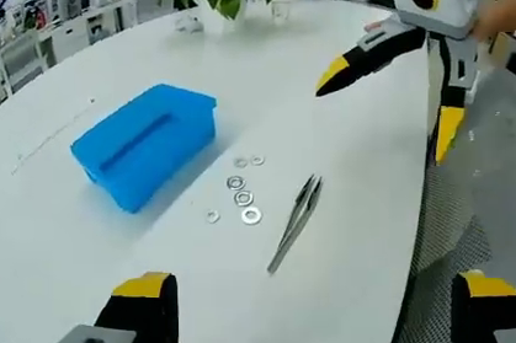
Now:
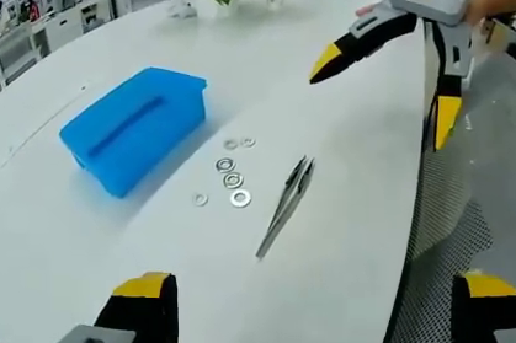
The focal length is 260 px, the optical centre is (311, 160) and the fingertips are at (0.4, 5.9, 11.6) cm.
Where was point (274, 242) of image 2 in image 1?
[284, 258]
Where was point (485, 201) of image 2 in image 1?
[487, 217]
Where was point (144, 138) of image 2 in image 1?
[156, 155]
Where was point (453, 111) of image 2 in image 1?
[455, 122]
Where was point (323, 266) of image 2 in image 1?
[331, 280]
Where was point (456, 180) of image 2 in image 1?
[459, 196]
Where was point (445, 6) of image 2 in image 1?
[452, 19]
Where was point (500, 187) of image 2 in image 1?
[501, 202]
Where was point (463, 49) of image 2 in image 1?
[469, 63]
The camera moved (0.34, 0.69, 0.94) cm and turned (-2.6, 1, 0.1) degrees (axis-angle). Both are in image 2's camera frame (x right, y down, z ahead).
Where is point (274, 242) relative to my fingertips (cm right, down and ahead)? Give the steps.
Match in image 1: (284, 258)
Lens distortion: small
Without the rotation = (284, 258) rotated by (2.6, -1, -0.1) degrees = (280, 245)
Parallax in x = 280 - 274 = 6 px, too small to triangulate
Depth ≈ 20.5 cm
Right of the camera ≈ -3.1 cm
Down from the camera ≈ 6.8 cm
Offset = (right, down, depth) - fingertips = (-3.1, 6.8, 20.5) - (0.4, 5.9, 11.6) = (-3.5, 0.9, 8.9) cm
If I closed now, would that point be between the fingertips? no
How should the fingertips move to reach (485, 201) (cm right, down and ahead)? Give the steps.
Match in image 1: (487, 217)
Lens distortion: too large to triangulate
Depth ≈ 22.4 cm
Right of the camera ≈ 18.1 cm
Down from the camera ≈ 4.2 cm
Offset = (right, down, depth) - fingertips = (18.1, 4.2, 22.4) - (0.4, 5.9, 11.6) = (17.7, -1.7, 10.8) cm
If I closed now, would that point be between the fingertips? no
